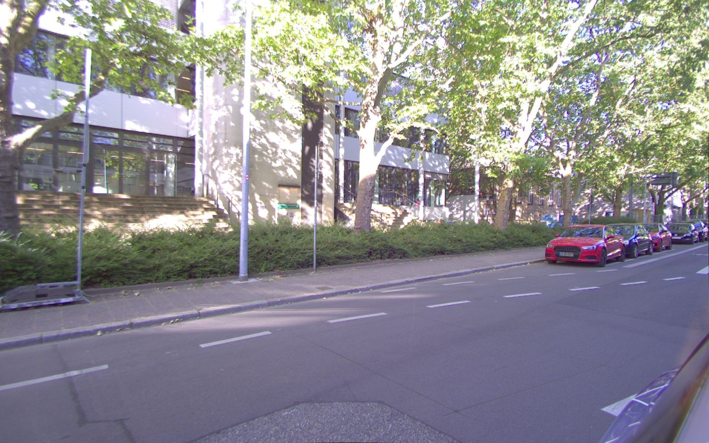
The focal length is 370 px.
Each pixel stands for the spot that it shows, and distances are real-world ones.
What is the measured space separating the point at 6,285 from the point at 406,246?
9.69m

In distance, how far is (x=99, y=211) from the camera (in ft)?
42.4

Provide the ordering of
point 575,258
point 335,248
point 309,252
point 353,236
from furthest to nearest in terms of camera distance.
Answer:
point 575,258
point 353,236
point 335,248
point 309,252

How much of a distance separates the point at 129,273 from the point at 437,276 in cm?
719

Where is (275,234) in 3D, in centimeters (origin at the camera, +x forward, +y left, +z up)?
(1027, 207, -48)

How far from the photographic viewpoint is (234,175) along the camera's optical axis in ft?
55.2

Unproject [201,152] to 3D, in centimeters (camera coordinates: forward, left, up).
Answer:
(1662, 671, 282)

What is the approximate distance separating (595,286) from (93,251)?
10647 millimetres

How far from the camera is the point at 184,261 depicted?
7.78 meters

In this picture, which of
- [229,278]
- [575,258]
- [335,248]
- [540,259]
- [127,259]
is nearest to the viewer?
[127,259]

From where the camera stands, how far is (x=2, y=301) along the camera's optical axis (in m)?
5.66

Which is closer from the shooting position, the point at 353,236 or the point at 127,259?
the point at 127,259

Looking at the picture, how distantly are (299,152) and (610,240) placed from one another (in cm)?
1370

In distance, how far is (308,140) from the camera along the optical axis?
19170mm

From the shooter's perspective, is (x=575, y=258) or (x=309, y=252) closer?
(x=309, y=252)

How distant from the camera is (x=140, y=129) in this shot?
18.4 meters

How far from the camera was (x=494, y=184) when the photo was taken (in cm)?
4566

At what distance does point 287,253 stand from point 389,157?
2157cm

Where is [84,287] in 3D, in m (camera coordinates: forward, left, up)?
(6.66, 4.81, -1.22)

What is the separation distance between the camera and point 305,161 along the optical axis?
19.1 metres

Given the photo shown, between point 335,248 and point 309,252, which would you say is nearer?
point 309,252

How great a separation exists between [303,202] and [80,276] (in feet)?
42.6

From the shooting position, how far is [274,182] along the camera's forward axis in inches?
704
